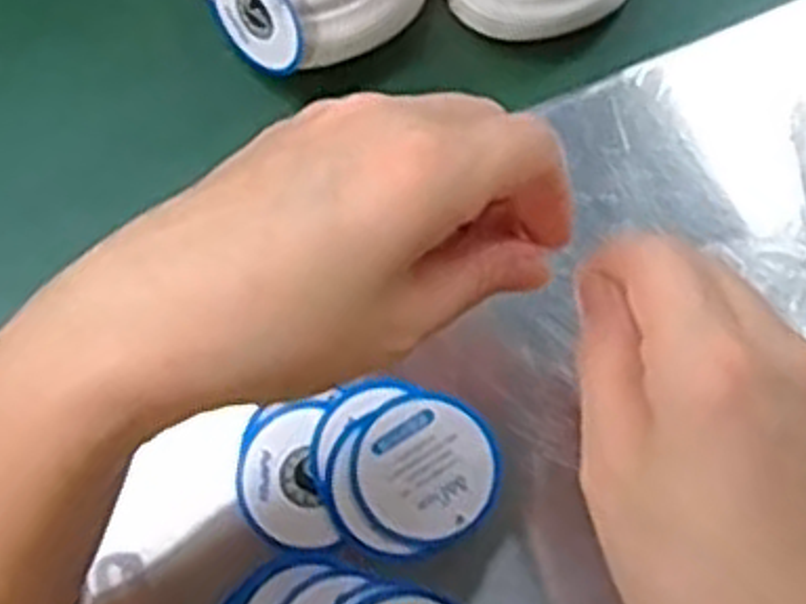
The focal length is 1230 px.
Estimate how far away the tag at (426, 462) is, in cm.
40.8
